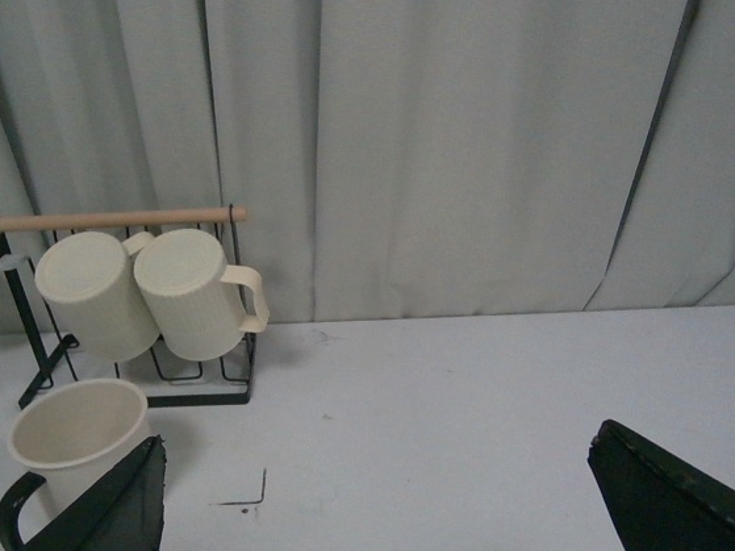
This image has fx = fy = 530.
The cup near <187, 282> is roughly 0.089 metres across.
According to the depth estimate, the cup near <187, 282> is 0.418 metres from the camera.
